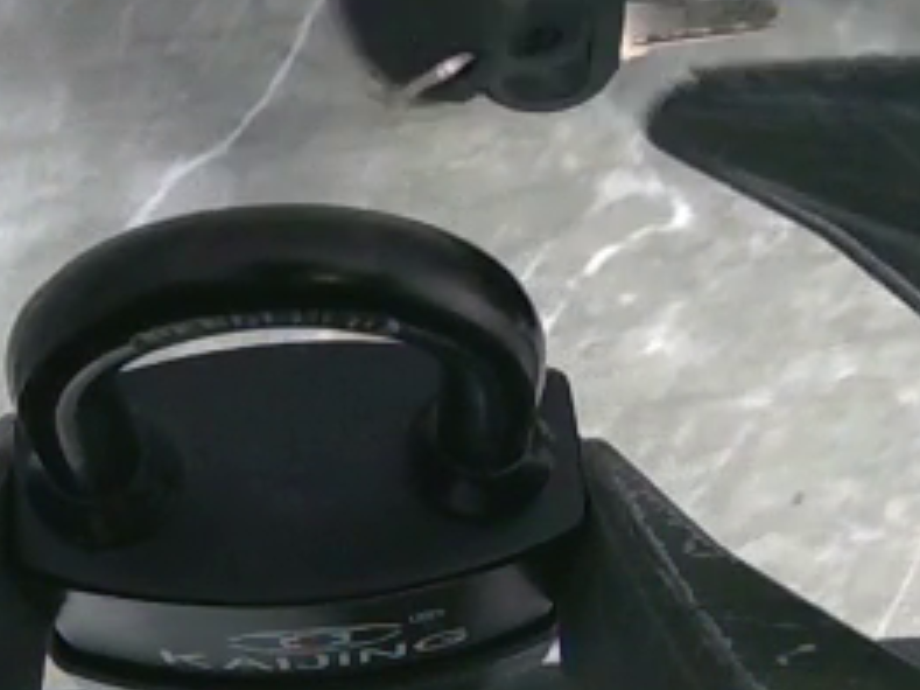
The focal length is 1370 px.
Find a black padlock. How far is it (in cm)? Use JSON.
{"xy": [306, 530], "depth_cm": 12.1}
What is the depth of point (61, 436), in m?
0.112
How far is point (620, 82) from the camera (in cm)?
25.7
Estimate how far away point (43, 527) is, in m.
0.125
